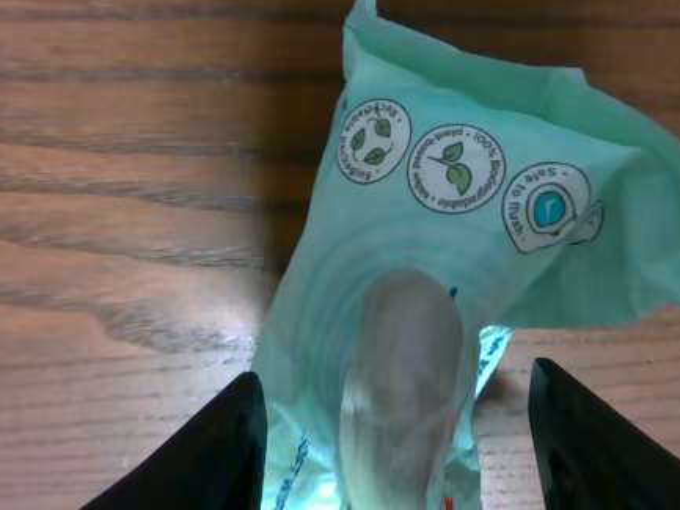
**Need the vertical delta between the gripper's pointing axis and the mint-green wipes packet in tool coordinates.**
Up by 4.2 centimetres.

**The mint-green wipes packet — left of the gripper or not? True or false?**
False.

